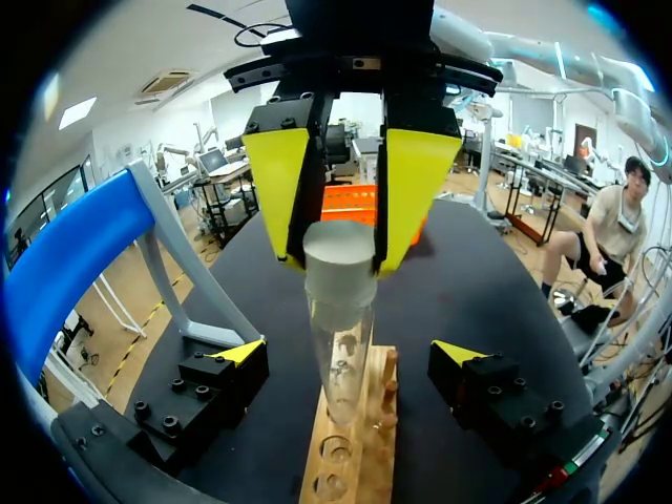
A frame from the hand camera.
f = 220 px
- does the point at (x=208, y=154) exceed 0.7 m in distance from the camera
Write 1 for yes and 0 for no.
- 1
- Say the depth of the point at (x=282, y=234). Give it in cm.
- 8.9 cm or so.
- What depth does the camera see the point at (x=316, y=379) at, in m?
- 0.236 m or so.
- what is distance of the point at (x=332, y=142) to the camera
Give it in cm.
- Estimated at 283.5 cm.
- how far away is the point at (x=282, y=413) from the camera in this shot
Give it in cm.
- Close to 20.0 cm.
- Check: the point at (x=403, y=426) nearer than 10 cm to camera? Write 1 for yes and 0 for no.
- 0
